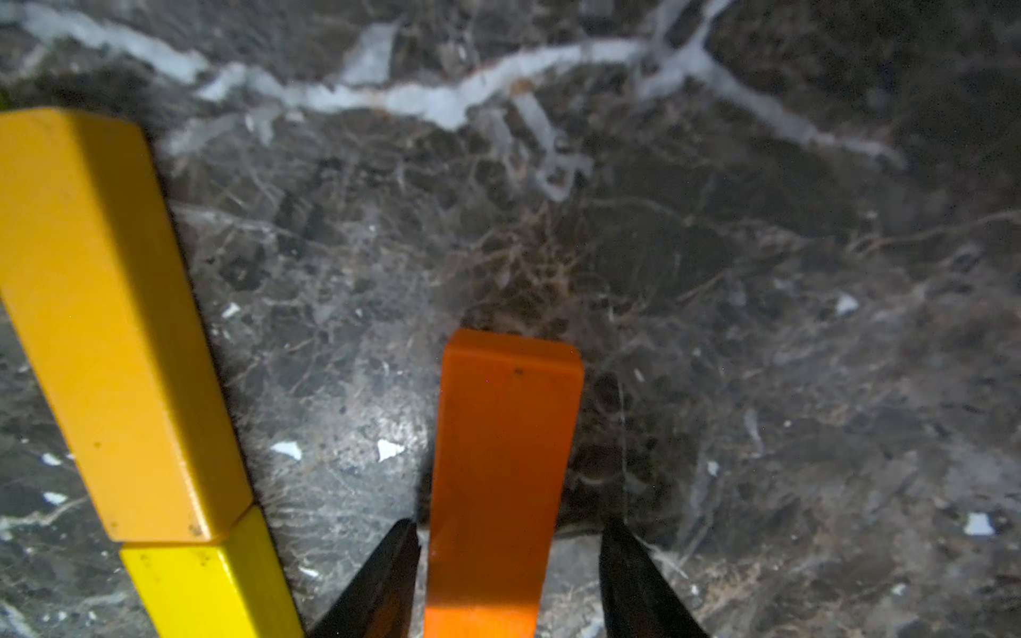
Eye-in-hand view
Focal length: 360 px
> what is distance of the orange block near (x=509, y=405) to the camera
Looking through the camera, the orange block near (x=509, y=405) is about 2.9 inches away.
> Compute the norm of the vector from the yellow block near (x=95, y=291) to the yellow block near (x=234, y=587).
Measured in 3D, the distance from the yellow block near (x=95, y=291) to the yellow block near (x=234, y=587) is 2.9 inches.
